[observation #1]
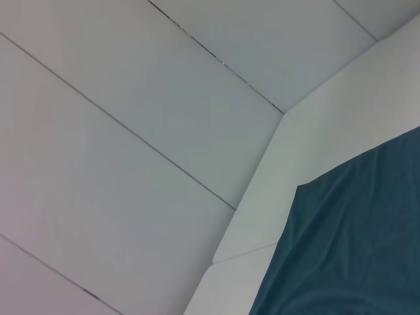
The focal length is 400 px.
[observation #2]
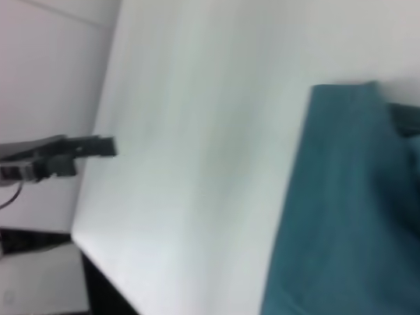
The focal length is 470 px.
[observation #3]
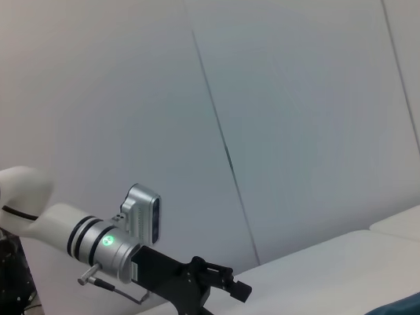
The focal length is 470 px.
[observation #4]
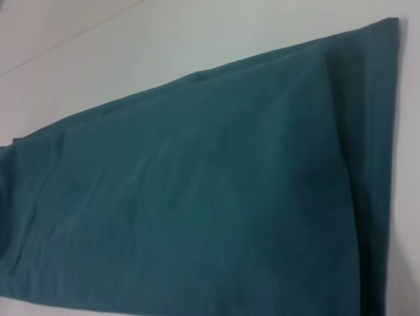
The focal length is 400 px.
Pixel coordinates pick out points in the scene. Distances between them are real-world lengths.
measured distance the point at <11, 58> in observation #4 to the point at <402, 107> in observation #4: 739 millimetres
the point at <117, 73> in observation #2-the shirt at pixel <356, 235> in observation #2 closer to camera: the shirt at pixel <356, 235> in observation #2
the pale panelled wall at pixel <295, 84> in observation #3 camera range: 1016 millimetres
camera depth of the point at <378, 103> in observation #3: 1052 millimetres
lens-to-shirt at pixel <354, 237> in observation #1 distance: 564 millimetres
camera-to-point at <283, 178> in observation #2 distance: 432 millimetres
